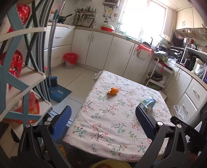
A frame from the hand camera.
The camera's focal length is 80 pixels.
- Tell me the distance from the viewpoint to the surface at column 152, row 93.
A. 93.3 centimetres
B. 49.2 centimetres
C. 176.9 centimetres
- B
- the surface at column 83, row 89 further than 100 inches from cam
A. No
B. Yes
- A
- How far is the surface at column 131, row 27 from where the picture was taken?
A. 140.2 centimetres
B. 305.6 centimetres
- A
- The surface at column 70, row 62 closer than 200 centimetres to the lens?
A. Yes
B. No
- A
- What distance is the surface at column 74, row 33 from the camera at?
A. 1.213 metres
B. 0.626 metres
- A
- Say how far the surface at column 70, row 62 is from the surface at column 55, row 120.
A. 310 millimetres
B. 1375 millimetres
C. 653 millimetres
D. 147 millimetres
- B
